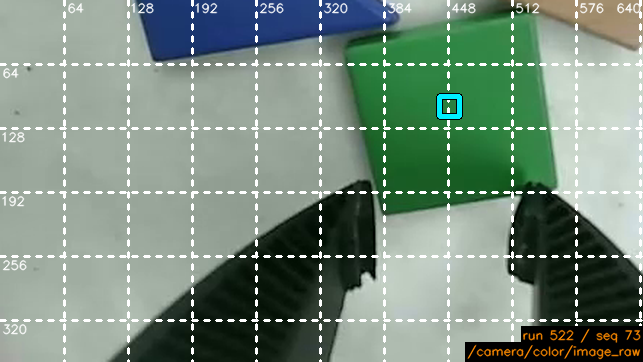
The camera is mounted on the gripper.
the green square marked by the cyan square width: 1.4in.
